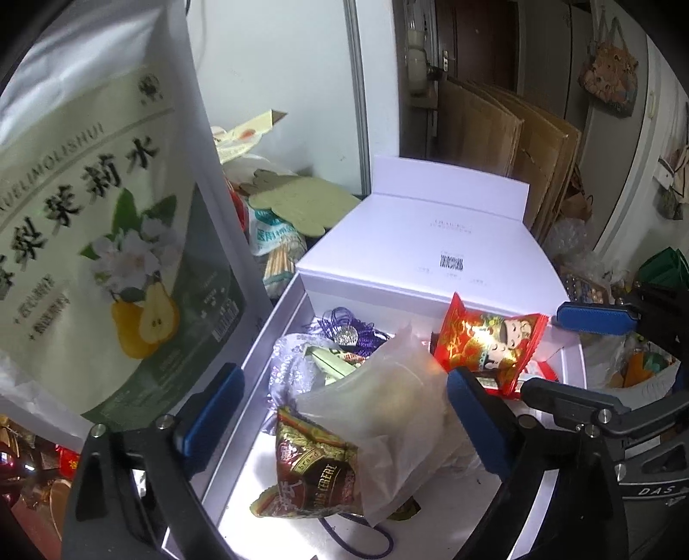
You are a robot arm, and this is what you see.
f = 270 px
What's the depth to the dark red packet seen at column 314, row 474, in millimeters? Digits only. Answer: 107
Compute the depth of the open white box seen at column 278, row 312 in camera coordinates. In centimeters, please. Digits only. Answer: 17.4
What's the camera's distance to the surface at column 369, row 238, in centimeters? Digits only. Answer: 22.8
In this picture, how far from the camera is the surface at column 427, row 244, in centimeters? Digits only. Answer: 22.0
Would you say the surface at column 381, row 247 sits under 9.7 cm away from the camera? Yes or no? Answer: No.
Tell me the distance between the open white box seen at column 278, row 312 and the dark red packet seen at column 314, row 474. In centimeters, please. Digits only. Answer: 10.5
